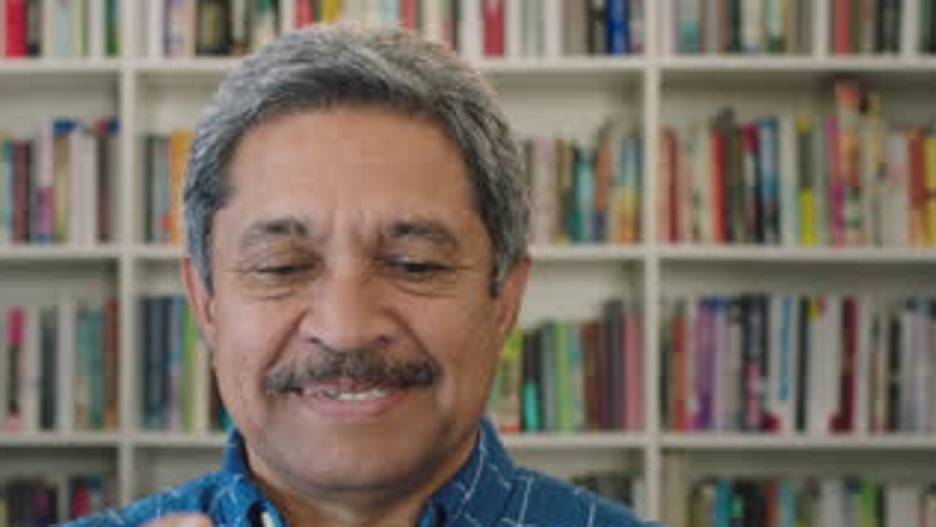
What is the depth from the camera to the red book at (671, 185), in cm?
277.9
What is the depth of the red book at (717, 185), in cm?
278.1
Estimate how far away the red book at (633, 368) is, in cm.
278.5
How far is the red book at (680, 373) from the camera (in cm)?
277.7
